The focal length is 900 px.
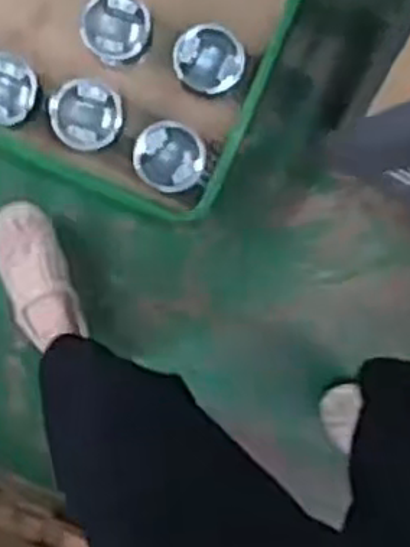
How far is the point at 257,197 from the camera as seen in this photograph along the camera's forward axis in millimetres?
1389

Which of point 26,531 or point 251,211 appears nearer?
point 26,531

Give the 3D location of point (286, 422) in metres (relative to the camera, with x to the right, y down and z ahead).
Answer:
(0.125, 0.224, 1.412)

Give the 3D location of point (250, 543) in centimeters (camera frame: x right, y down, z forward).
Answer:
(3.4, 19.6, 68.9)

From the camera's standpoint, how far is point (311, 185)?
1.389m

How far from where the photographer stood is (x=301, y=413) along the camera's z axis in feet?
4.632

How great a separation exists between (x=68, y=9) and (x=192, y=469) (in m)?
0.845

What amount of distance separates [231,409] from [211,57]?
0.537 metres

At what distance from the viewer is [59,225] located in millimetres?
1403

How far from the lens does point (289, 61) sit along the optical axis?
1350 millimetres

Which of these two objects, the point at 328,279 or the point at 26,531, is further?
the point at 328,279

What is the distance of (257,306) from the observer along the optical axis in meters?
1.416

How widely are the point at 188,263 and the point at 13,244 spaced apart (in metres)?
0.269

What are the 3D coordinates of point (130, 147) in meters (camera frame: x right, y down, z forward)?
(-0.107, -0.182, 1.295)

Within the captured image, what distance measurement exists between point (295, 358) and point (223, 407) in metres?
0.134

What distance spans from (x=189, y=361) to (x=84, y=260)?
0.225m

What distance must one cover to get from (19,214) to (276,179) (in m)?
0.392

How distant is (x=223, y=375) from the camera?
1416 millimetres

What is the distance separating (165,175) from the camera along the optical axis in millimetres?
1278

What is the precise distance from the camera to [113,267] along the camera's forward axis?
1406mm
